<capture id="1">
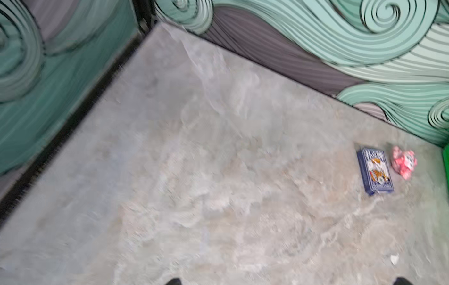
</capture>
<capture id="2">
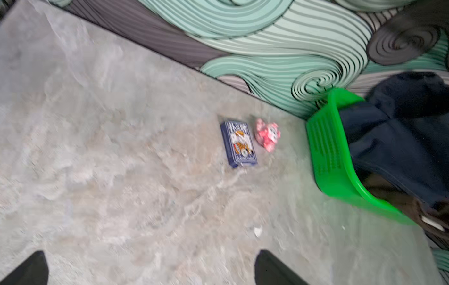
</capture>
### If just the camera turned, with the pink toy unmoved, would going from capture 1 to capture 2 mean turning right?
yes

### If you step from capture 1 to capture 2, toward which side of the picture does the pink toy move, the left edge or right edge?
left edge

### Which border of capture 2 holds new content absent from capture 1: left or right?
right

